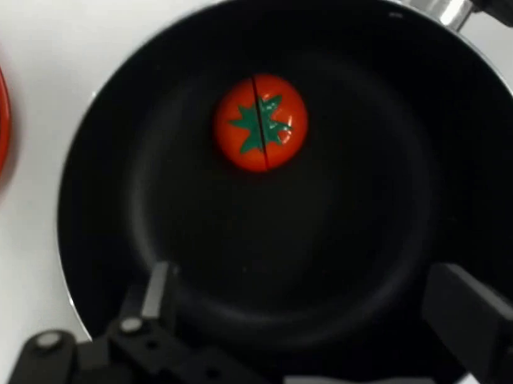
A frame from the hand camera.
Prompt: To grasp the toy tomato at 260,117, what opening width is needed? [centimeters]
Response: The width across the toy tomato at 260,117 works out to 6.1 centimeters.

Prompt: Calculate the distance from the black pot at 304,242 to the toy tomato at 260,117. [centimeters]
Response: The distance separating the black pot at 304,242 and the toy tomato at 260,117 is roughly 10.1 centimeters.

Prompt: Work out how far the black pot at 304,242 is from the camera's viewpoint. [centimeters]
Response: Along the camera's viewing axis, the black pot at 304,242 is 33.7 centimeters out.

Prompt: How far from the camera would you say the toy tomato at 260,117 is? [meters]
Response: The toy tomato at 260,117 has a depth from the camera of 0.291 meters.

